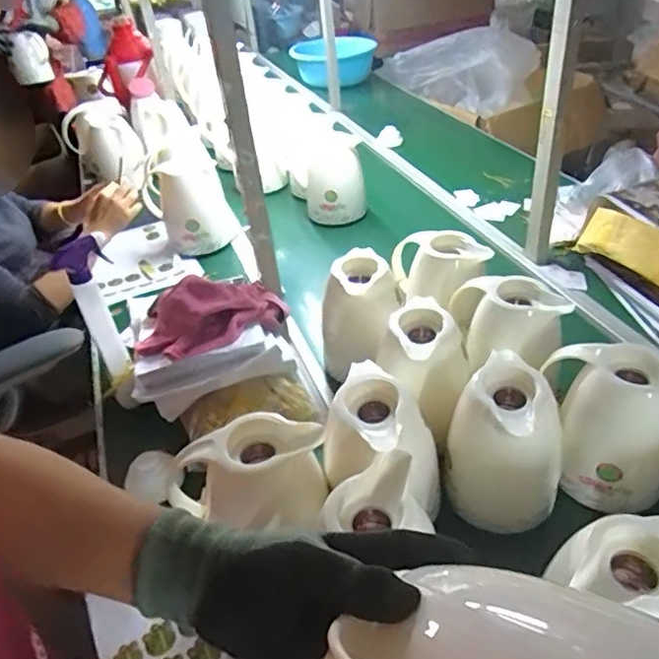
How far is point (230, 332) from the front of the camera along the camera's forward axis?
34.46 inches

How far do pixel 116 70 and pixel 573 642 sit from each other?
6.826ft

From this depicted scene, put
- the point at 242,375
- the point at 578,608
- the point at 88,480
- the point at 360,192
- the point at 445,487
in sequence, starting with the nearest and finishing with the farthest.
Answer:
the point at 578,608, the point at 88,480, the point at 445,487, the point at 242,375, the point at 360,192

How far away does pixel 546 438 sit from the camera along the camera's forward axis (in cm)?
65.0

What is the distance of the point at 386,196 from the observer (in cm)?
170.5

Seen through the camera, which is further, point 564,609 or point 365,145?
point 365,145

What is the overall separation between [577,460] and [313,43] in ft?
6.953

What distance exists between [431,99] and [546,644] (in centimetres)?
213.6

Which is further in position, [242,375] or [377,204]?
[377,204]

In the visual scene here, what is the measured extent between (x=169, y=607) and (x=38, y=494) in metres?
0.117

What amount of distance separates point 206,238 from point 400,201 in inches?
24.12

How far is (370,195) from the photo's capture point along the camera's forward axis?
174.1cm

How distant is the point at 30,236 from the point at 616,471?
1288 mm

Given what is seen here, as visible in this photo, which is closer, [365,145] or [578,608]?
[578,608]

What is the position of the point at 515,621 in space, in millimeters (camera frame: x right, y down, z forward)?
(95, 148, 290)

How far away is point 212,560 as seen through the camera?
1.118ft

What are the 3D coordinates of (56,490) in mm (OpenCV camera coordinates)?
(-179, 106, 388)

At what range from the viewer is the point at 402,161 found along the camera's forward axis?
1719 mm

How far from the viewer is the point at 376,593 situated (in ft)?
1.036

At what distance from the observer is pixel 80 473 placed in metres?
0.410

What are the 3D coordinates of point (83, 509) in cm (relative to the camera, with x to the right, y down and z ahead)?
(-15.8, 11.6, 37.8)

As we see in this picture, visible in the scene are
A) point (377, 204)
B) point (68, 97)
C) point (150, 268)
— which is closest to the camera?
point (150, 268)

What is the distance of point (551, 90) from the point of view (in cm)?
103.9
